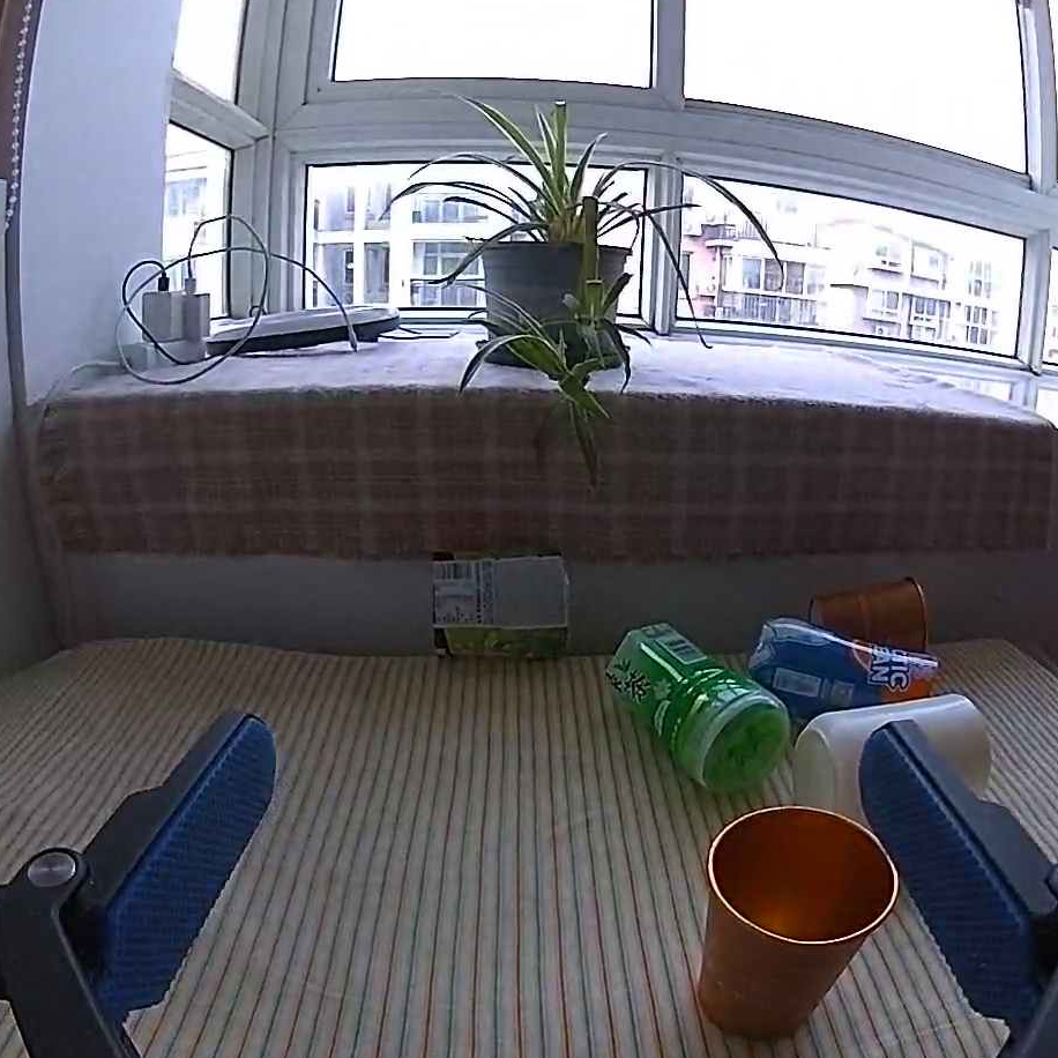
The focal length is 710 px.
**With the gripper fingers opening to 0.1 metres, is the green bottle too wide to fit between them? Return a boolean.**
False

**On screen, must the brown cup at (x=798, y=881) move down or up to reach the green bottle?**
up

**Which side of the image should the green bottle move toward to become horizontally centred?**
left

